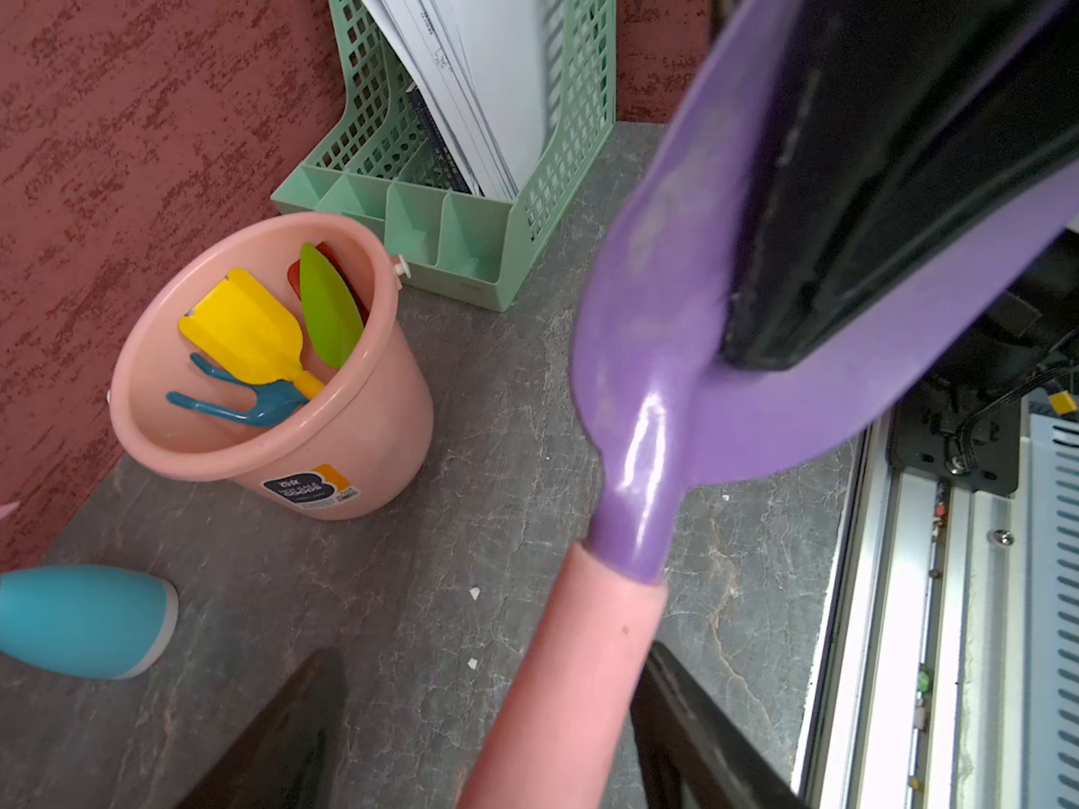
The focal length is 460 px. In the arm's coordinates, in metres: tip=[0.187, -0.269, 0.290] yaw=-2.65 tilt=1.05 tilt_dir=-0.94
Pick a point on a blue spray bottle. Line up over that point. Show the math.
Blue spray bottle: at (85, 621)
Spot straight below the gripper: (581, 702)
Gap right in the image ≈ -0.375 m
Gap up in the image ≈ 0.051 m
Image right, in the arm's axes = (cos(yaw), sin(yaw)) = (cos(-2.65), sin(-2.65)) = (-0.882, -0.472)
Image up, in the arm's axes = (-sin(yaw), cos(yaw)) = (0.472, -0.882)
Move = gap right × image right + gap up × image up = -0.375 × (-0.882, -0.472) + 0.051 × (0.472, -0.882) = (0.355, 0.132) m
Target = tip + move = (0.187, -0.269) + (0.355, 0.132) = (0.542, -0.137) m
Length of the move = √(0.355² + 0.132²) = 0.379 m
Already lined up (within 0.02 m)? 0.379 ≥ 0.02, so no
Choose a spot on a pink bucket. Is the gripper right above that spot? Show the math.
Pink bucket: at (340, 458)
Spot straight below the gripper: (581, 702)
Gap right in the image ≈ -0.148 m
Gap up in the image ≈ 0.138 m
Image right, in the arm's axes = (cos(yaw), sin(yaw)) = (cos(-2.65), sin(-2.65)) = (-0.882, -0.472)
Image up, in the arm's axes = (-sin(yaw), cos(yaw)) = (0.472, -0.882)
Move = gap right × image right + gap up × image up = -0.148 × (-0.882, -0.472) + 0.138 × (0.472, -0.882) = (0.196, -0.052) m
Target = tip + move = (0.187, -0.269) + (0.196, -0.052) = (0.383, -0.321) m
Length of the move = √(0.196² + (-0.052)²) = 0.203 m
Lined up (within 0.02 m)? 0.203 ≥ 0.02, so no
